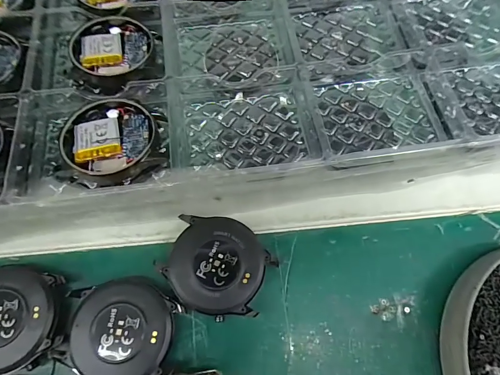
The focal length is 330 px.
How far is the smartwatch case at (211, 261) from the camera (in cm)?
15.8
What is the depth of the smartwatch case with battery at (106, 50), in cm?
18.6
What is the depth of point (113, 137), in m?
0.158
